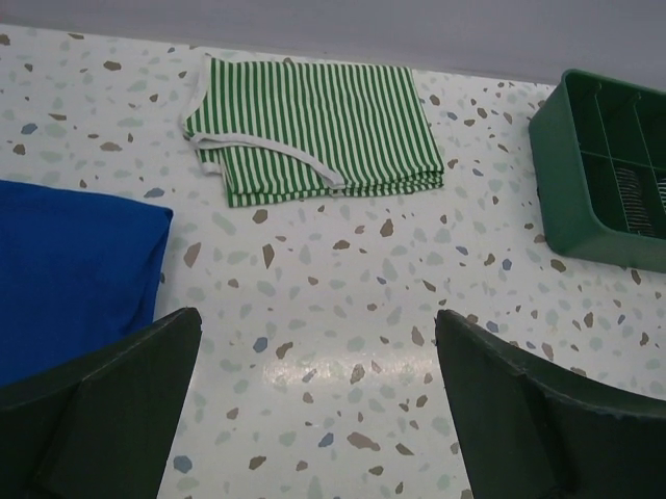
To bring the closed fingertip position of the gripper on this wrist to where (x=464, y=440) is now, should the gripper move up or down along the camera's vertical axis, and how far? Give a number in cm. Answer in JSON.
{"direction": "down", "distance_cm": 3.1}

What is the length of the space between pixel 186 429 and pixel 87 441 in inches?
11.42

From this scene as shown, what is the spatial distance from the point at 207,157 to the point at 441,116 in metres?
0.311

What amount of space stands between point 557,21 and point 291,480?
63.9 cm

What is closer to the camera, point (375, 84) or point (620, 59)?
point (375, 84)

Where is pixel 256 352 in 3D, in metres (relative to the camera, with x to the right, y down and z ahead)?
(-0.077, 0.093, 0.375)

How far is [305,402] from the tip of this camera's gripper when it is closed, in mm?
246

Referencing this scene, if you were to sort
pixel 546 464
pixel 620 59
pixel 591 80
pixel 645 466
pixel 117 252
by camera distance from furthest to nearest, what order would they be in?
1. pixel 620 59
2. pixel 591 80
3. pixel 117 252
4. pixel 546 464
5. pixel 645 466

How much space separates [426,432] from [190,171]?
35.6 centimetres

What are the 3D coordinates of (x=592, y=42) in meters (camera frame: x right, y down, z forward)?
(0.367, -0.306, 0.581)

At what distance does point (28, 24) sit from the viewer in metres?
0.468

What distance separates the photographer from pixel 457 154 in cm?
52.4

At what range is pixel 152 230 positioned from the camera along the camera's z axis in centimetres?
35.9

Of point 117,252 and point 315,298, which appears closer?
point 117,252

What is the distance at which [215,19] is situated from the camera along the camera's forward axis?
1.625 feet

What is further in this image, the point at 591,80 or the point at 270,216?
the point at 591,80

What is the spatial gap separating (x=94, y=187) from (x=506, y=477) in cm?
43.8

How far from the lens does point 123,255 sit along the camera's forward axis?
35.4 centimetres

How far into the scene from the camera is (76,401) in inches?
3.03

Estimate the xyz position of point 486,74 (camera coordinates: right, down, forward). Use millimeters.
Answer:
(223, -271, 611)

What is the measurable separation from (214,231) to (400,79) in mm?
324

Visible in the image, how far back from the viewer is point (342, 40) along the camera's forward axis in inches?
21.26

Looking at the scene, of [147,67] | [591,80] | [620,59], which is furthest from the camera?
[620,59]

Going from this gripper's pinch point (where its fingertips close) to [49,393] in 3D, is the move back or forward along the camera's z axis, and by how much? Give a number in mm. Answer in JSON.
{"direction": "back", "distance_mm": 74}

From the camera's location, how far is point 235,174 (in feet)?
1.411

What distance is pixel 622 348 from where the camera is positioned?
18.19 inches

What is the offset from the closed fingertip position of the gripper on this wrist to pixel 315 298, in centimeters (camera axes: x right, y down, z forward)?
(-1.6, 2.2, 25.9)
